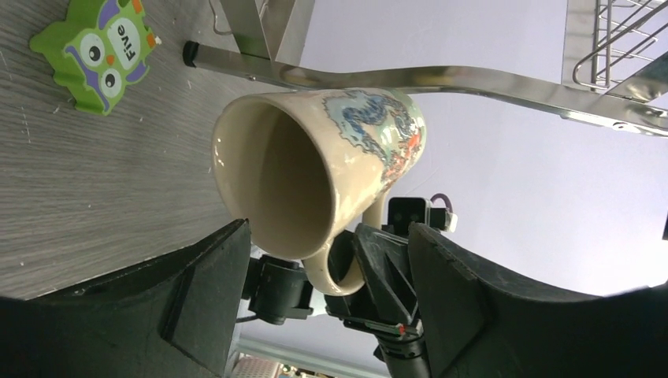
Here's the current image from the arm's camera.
Please identify which of pixel (x=420, y=290) and pixel (x=409, y=349) is nearest the camera. -> Pixel (x=420, y=290)
I'd like the distance from the camera to pixel (x=72, y=31). I need it in cm. -> 17.7 centimeters
Identify the one closer to the camera: pixel (x=61, y=115) or pixel (x=490, y=299). -> Pixel (x=490, y=299)
What depth does the camera see pixel (x=328, y=302) at (cm)? -> 26.0 centimeters
